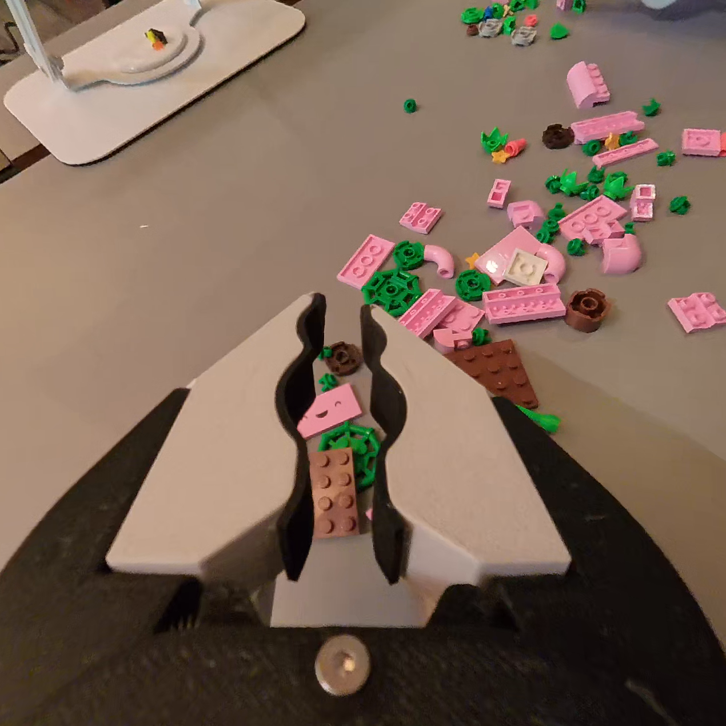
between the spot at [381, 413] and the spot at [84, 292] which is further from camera spot at [84, 292]
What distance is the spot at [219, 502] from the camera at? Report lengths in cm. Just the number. 7.3
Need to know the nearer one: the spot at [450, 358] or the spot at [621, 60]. spot at [450, 358]
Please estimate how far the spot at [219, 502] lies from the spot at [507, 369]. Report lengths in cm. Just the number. 14.9
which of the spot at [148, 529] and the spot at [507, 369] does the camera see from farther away spot at [507, 369]
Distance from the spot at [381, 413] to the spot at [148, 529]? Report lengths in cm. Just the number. 5.7
